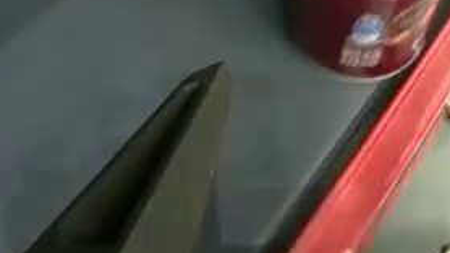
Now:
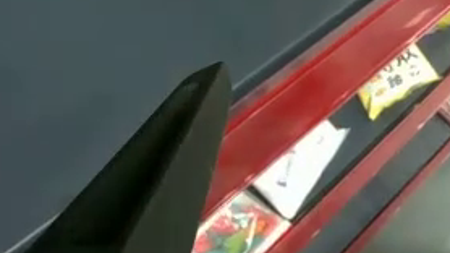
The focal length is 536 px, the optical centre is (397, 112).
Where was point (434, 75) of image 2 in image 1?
hidden
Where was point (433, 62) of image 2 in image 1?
hidden
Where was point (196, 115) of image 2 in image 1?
on the gripper
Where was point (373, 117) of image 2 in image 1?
hidden
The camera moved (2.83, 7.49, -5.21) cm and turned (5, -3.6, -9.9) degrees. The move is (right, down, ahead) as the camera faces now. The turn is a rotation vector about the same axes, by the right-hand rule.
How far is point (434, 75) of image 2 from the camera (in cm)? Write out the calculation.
In image 1: hidden, so can't triangulate
Depth by eye ≈ 78.2 cm
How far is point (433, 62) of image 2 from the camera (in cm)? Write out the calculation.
In image 1: hidden, so can't triangulate
Depth by eye ≈ 80.2 cm
